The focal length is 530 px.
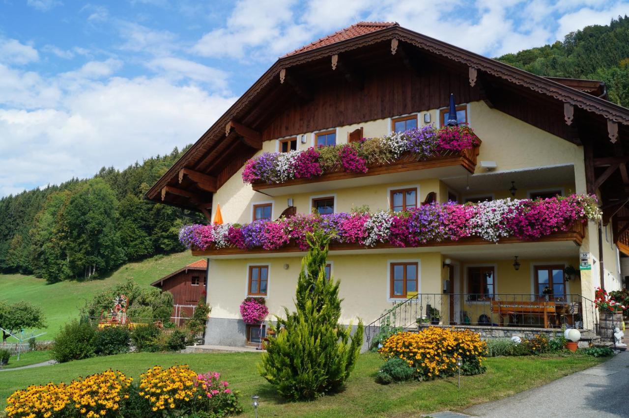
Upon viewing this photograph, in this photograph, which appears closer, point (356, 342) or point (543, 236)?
point (356, 342)

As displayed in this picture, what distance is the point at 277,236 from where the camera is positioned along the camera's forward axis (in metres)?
20.3

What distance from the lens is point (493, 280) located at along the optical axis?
19812 millimetres

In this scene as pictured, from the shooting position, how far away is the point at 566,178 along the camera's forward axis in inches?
709

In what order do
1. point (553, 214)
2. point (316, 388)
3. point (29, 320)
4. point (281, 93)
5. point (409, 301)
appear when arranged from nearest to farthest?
point (316, 388) → point (553, 214) → point (409, 301) → point (281, 93) → point (29, 320)

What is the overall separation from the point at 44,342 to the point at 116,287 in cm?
576

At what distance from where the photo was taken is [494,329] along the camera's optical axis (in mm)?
15938

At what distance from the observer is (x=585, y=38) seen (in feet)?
237

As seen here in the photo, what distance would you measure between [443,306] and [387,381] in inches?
294

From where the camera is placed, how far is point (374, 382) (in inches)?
461

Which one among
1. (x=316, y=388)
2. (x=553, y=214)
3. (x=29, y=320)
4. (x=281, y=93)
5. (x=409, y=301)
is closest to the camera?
(x=316, y=388)

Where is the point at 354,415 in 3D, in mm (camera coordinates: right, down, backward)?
(710, 3665, -9344)

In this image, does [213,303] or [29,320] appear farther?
[29,320]

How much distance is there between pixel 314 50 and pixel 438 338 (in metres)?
12.6

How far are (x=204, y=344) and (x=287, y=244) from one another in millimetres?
6746

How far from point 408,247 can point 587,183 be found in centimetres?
594

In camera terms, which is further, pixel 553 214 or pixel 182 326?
pixel 182 326

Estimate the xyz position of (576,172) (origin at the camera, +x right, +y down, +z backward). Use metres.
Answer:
(8.21, -1.14, -16.52)

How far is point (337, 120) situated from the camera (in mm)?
21906

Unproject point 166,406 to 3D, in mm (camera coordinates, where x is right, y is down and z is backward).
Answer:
(-2544, 3412, -9086)

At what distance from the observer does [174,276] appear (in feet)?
130

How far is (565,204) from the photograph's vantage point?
15.3 m

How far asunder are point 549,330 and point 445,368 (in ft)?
17.2
